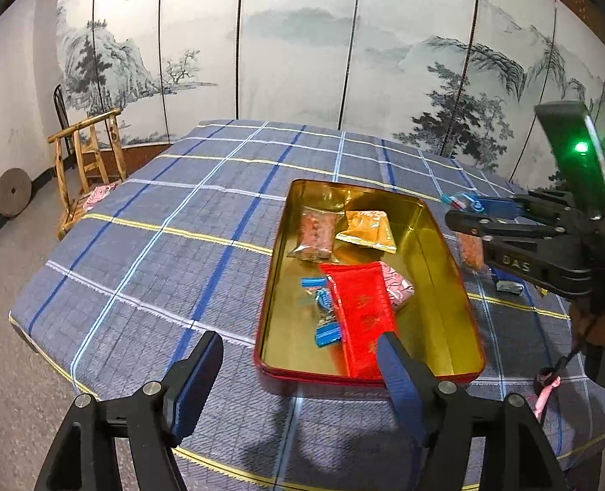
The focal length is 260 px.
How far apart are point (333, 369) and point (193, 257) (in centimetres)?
18.8

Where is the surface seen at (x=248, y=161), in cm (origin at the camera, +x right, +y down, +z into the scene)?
(-10.0, -15.7, 46.0)

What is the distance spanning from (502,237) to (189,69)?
144.3cm

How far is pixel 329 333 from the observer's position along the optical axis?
207 mm

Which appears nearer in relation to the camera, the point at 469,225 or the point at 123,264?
the point at 469,225

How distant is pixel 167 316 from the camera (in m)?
0.214

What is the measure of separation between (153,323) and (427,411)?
0.752 ft

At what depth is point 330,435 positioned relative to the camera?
15.3 cm

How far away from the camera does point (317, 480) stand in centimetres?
12.6

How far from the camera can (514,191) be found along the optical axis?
56.5cm

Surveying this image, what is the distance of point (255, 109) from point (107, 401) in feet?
4.220

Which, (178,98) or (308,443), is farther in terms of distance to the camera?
(178,98)

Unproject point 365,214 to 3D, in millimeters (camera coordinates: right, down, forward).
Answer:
(72, -37, 293)

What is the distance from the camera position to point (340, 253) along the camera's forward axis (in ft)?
0.964

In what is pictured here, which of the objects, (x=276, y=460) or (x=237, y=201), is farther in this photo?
(x=237, y=201)

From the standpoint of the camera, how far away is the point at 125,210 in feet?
1.090

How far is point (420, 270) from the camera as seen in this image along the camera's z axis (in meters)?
0.285
